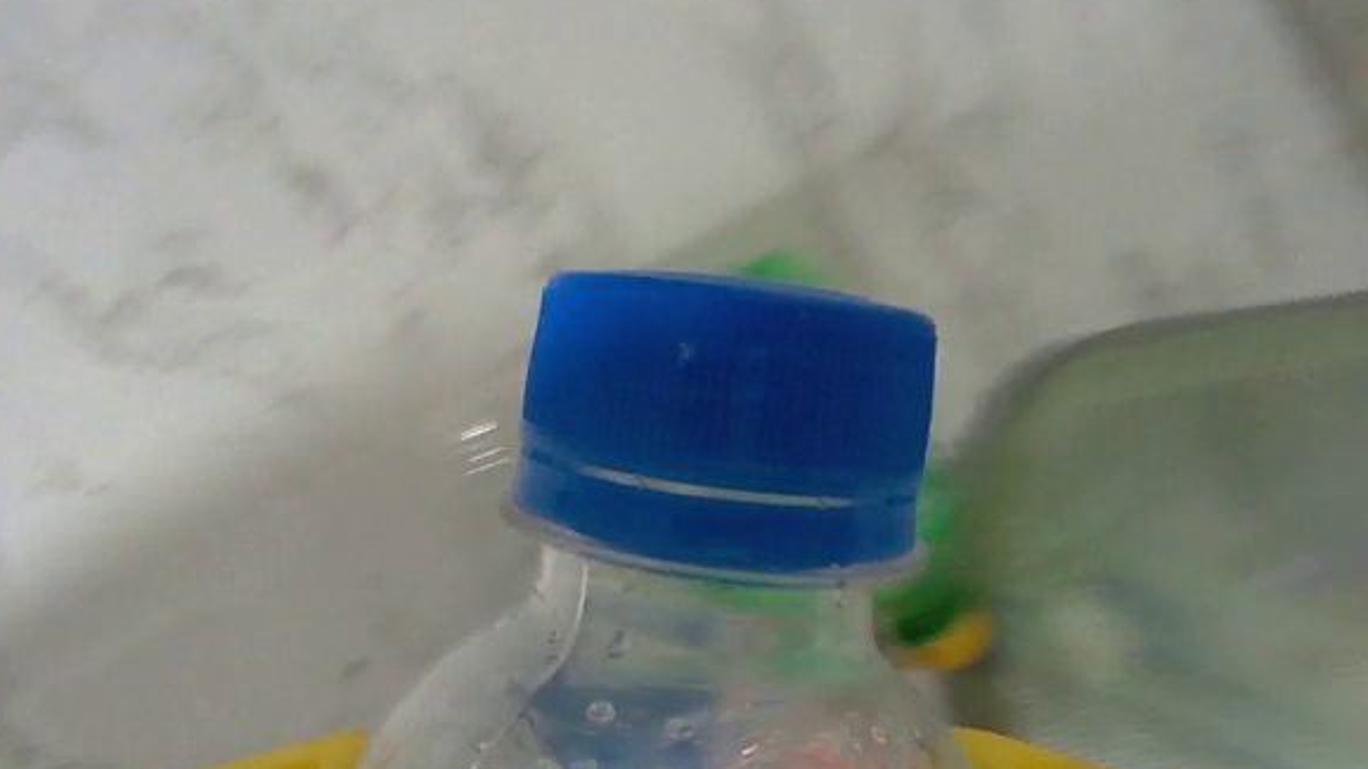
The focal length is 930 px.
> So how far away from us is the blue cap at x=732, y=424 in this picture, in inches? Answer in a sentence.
The blue cap at x=732, y=424 lies at roughly 3.0 in from the camera.
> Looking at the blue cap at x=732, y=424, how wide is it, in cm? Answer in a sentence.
The breadth of the blue cap at x=732, y=424 is about 2.4 cm.
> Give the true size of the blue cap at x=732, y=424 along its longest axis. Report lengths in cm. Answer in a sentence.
The longest side of the blue cap at x=732, y=424 is approximately 3.6 cm.
